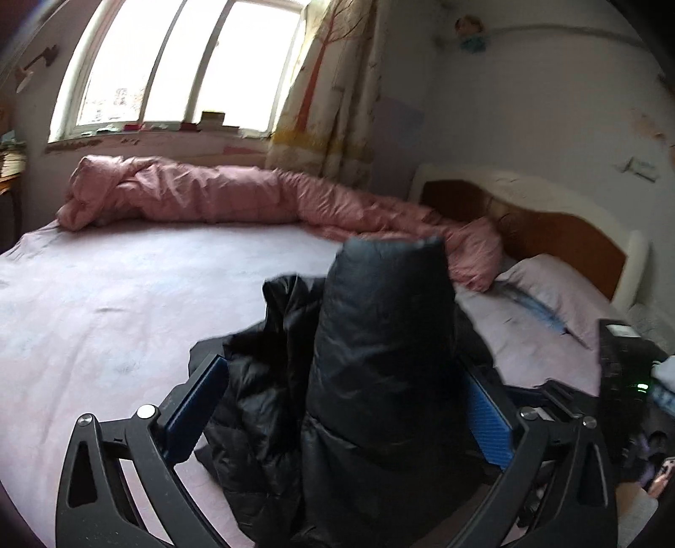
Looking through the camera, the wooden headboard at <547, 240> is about eighty-eight centimetres away.
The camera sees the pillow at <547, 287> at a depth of sixty-one centimetres.
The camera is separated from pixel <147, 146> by eighty centimetres.
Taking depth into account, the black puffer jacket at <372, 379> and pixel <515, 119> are one hundred fifty-nine centimetres apart.
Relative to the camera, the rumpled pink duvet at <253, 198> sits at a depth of eighty-eight centimetres.
